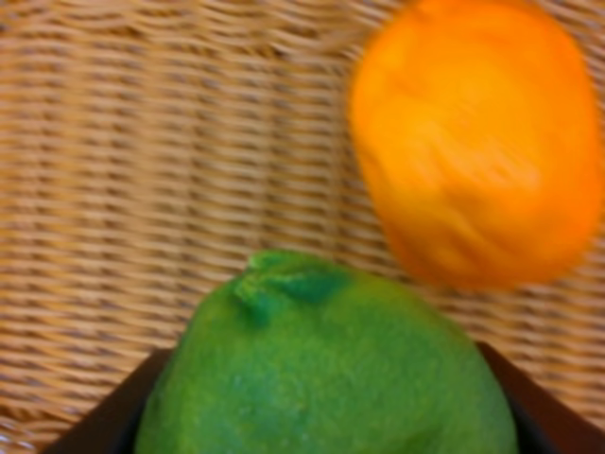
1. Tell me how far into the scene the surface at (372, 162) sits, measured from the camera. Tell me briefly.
Roughly 6.1 inches.
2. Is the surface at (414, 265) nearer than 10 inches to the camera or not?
yep
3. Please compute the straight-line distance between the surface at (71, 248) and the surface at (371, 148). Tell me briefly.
They're about 4.8 inches apart.
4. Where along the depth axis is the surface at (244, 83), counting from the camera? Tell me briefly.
Approximately 8.3 inches.
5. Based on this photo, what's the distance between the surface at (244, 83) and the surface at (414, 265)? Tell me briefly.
My estimate is 3.7 inches.
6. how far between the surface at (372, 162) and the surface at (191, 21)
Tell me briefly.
They're about 3.6 inches apart.
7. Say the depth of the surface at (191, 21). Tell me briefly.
I'd say 7.9 inches.
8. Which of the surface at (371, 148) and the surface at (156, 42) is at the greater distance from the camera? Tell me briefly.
It would be the surface at (156, 42).
